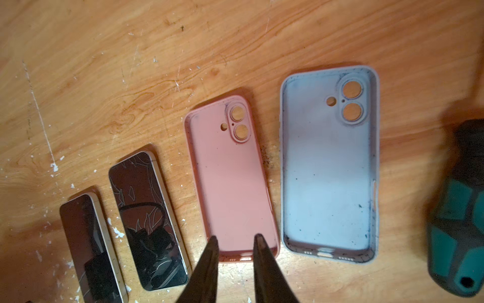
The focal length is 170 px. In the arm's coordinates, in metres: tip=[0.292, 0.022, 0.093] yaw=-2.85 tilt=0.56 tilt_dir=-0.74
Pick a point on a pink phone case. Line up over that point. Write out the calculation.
Pink phone case: pixel (232, 193)
Spot straight below the gripper: (258, 202)
Error right in the picture ≈ -0.026 m
Error up in the picture ≈ 0.007 m
Picture right, in the arm's axes = (cos(yaw), sin(yaw)) = (cos(-2.85), sin(-2.85)) = (-0.958, -0.287)
Picture up, in the arm's axes = (-sin(yaw), cos(yaw)) = (0.287, -0.958)
Move = error right · picture right + error up · picture up = -0.026 · (-0.958, -0.287) + 0.007 · (0.287, -0.958) = (0.027, 0.001) m
New position = tip + move = (0.292, 0.022) + (0.027, 0.001) = (0.319, 0.023) m
Length of the move = √(0.027² + 0.001²) = 0.027 m
Already lined up (within 0.02 m)? 0.027 ≥ 0.02, so no
